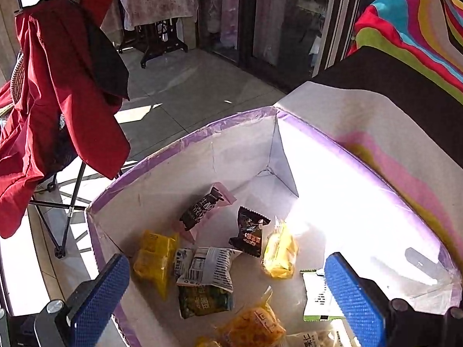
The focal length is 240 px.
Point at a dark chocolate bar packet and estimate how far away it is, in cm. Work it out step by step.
Position in the image: (248, 241)
Endpoints: (243, 251), (256, 212)
Size in the image = sqrt((256 - 243)^2 + (251 - 212)^2) = 41 px
Real size ≈ 5.2 cm
Distance = focal length * real size / size in the image = 240 * 5.2 / 41 = 30.4 cm
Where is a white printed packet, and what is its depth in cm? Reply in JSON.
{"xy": [210, 267], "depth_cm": 24.9}
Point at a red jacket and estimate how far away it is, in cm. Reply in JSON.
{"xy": [58, 81], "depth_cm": 29.9}
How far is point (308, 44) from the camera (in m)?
1.093
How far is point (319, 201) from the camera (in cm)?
30.2
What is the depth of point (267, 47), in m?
1.334
